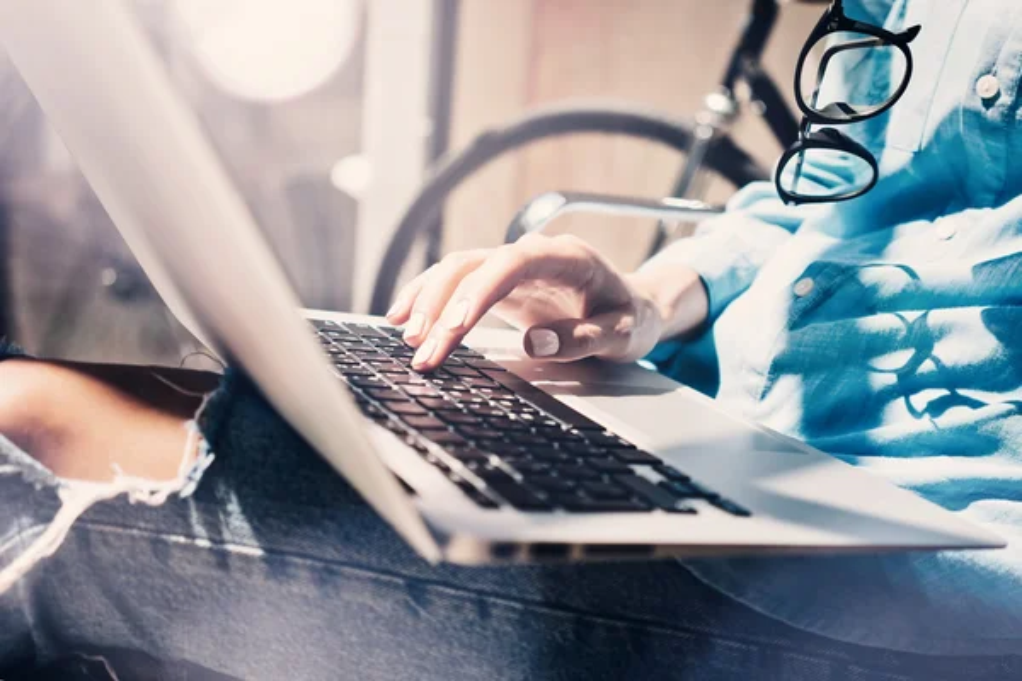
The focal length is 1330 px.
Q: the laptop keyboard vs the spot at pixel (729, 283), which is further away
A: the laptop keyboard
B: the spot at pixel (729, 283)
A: B: the spot at pixel (729, 283)
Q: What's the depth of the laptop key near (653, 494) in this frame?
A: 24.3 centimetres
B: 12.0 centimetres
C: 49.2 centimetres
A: C: 49.2 centimetres
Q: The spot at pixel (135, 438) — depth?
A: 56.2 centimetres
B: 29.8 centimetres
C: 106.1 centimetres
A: A: 56.2 centimetres
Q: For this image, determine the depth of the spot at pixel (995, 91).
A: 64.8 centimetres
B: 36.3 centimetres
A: A: 64.8 centimetres
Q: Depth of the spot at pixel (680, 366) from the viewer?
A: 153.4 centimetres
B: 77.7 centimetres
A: B: 77.7 centimetres
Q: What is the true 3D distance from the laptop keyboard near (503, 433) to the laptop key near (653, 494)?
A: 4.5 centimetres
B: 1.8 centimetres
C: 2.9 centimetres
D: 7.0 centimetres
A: D: 7.0 centimetres
